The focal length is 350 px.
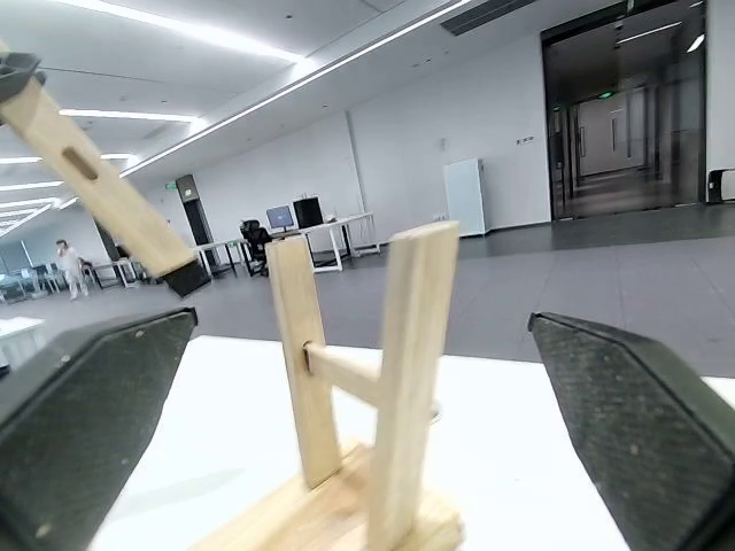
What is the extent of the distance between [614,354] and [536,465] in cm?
28.9

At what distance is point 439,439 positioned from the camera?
357 millimetres

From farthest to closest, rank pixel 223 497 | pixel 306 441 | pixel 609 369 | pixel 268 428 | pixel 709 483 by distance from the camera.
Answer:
pixel 268 428 → pixel 223 497 → pixel 306 441 → pixel 609 369 → pixel 709 483

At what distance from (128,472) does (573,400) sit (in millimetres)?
96

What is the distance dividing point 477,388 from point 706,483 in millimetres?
405

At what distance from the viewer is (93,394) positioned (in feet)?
0.200

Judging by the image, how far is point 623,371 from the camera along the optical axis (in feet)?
0.209

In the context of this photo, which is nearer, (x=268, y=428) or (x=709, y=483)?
(x=709, y=483)

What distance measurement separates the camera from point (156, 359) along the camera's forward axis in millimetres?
79

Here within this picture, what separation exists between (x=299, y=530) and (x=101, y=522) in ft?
0.759

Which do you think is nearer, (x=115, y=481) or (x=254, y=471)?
(x=115, y=481)

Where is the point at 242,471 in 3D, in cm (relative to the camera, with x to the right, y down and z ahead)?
(-13.0, 18.5, 36.9)

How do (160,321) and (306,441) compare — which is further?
(306,441)

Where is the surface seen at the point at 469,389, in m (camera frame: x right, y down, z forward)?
(0.128, 0.116, 0.432)

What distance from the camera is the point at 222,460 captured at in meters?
0.393

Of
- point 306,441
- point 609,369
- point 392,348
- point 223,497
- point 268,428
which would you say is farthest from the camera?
point 268,428

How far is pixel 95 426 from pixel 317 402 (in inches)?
8.16

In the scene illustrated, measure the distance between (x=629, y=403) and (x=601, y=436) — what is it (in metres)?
0.012

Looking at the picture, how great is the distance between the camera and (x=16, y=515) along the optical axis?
46mm

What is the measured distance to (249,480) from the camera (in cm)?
35.5

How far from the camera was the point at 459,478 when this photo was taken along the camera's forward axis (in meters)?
0.304

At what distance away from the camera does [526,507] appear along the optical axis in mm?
264

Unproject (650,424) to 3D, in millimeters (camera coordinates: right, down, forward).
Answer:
(47, 21, 57)
